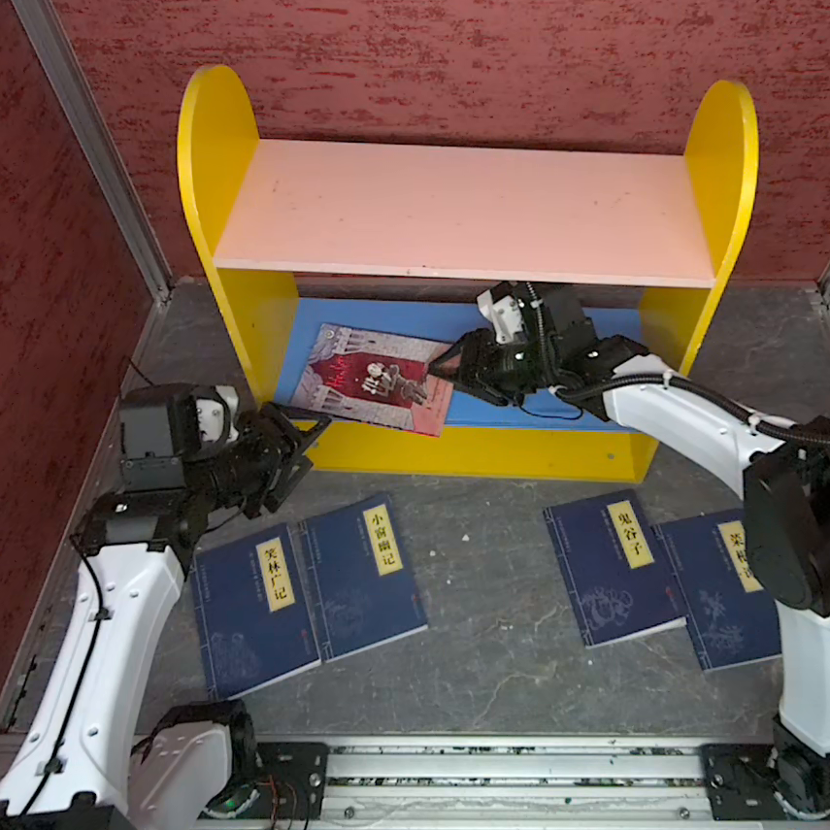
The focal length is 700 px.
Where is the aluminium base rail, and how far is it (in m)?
(377, 779), 0.767 m
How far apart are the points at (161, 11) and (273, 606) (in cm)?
76.5
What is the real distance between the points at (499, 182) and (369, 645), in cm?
56.1
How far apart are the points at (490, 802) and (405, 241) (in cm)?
59.7
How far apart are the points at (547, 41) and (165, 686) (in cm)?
92.4
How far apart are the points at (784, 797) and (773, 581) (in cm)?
34.2
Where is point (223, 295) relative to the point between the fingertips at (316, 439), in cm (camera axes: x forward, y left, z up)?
-7.4, 8.0, 15.7
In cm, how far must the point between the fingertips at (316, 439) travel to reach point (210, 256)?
23.6
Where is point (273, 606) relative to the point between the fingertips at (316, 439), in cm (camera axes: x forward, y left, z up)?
7.2, 6.9, -21.5
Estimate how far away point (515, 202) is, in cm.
74.6
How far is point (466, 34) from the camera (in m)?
0.91
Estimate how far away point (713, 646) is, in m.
0.84
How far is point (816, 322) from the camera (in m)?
1.20
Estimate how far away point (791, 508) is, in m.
0.52
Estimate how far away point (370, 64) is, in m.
0.95
